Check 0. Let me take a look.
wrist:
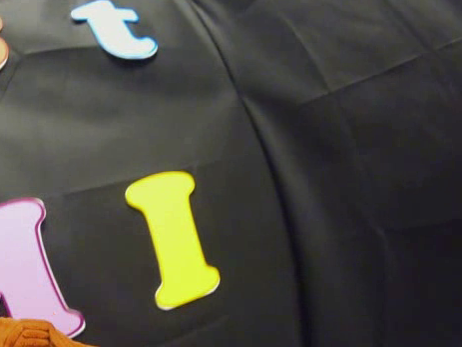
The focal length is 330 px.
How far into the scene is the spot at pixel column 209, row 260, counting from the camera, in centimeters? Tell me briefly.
Roughly 65.4 cm from the viewpoint.
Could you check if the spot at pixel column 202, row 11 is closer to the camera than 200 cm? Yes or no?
Yes
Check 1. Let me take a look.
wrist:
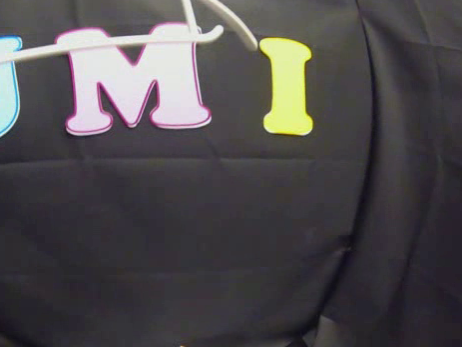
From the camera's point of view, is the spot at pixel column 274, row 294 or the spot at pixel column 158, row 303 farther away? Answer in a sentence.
The spot at pixel column 274, row 294 is more distant.
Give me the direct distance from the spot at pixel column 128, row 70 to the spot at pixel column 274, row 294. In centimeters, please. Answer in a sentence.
It's about 87.3 cm.
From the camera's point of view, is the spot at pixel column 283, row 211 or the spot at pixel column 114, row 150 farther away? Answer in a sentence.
The spot at pixel column 283, row 211 is further.
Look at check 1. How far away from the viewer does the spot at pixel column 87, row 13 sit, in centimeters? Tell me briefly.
Maybe 64.9 cm.
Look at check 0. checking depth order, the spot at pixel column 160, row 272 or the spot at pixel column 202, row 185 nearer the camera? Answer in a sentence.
The closer one is the spot at pixel column 160, row 272.
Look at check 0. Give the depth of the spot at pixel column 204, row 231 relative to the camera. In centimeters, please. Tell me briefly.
About 67.1 cm from the camera.
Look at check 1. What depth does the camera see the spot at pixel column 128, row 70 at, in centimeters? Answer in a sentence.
I'd estimate 69.3 cm.
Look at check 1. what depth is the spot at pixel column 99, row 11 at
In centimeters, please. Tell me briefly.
Somewhere near 66.0 cm.
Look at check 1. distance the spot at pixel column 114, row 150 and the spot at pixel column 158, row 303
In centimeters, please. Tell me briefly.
Roughly 52.8 cm in a straight line.
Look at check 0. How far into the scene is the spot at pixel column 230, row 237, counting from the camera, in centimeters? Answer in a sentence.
I'd say 70.8 cm.
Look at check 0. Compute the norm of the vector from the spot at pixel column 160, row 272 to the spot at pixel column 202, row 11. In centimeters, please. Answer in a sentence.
It comes to 98.7 cm.
